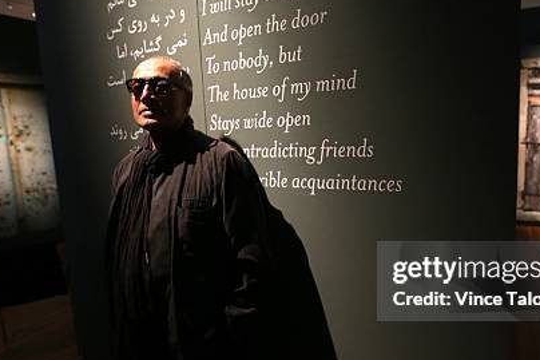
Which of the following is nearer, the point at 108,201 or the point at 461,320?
the point at 461,320

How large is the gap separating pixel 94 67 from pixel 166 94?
1.00m

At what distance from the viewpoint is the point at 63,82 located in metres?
2.33

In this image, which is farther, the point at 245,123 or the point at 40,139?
the point at 40,139

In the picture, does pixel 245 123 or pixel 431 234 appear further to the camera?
pixel 245 123

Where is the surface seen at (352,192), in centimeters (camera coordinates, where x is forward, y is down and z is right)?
(151, 5, 31)

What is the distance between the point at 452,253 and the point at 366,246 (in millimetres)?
309

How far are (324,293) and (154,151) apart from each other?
2.85ft

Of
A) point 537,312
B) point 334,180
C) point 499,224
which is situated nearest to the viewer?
point 499,224

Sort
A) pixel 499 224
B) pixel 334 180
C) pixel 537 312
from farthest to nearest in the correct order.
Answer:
1. pixel 537 312
2. pixel 334 180
3. pixel 499 224

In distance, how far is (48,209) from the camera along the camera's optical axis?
652cm

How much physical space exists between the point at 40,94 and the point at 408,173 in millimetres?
6463

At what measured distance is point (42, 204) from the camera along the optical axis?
21.1 ft

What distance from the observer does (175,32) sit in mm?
1849

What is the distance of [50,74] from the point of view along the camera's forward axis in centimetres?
238

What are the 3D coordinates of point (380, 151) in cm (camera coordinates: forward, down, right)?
(143, -10, 40)

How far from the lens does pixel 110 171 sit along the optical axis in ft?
7.24

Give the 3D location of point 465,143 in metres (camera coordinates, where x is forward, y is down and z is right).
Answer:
(1.29, -0.12, 0.64)

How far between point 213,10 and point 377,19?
0.70 meters

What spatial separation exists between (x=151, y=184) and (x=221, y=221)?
331 mm

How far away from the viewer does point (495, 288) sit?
52.5 inches

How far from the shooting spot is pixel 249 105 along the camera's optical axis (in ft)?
5.50

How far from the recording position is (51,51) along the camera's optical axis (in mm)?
2352
